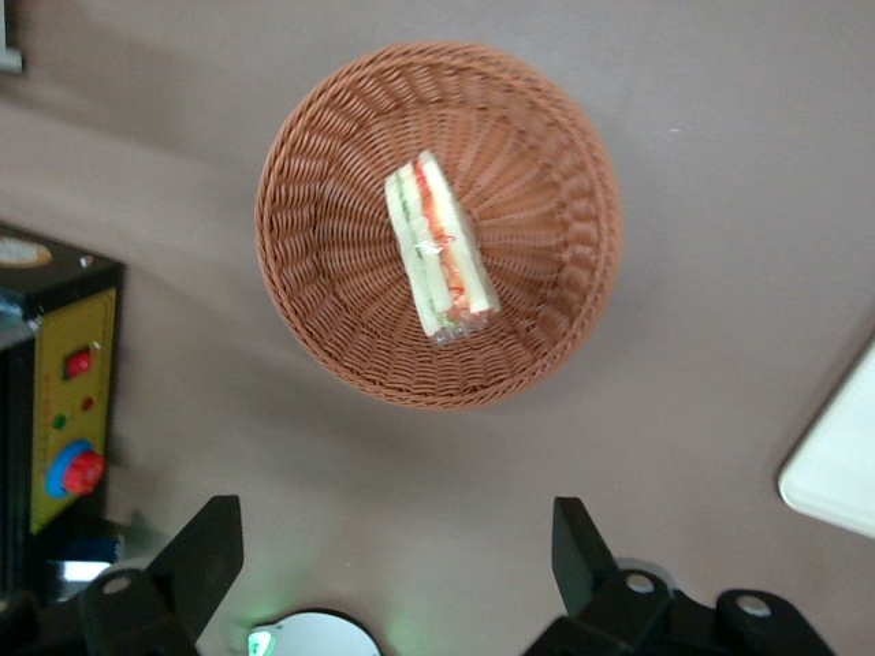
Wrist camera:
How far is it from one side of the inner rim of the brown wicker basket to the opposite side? 10.7 inches.
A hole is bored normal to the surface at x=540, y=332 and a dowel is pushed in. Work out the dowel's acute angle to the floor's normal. 61 degrees.
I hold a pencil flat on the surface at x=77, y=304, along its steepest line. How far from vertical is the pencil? 3 degrees.
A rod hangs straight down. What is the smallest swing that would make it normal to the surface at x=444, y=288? 42 degrees.
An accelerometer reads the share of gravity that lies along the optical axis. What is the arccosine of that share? 21 degrees.
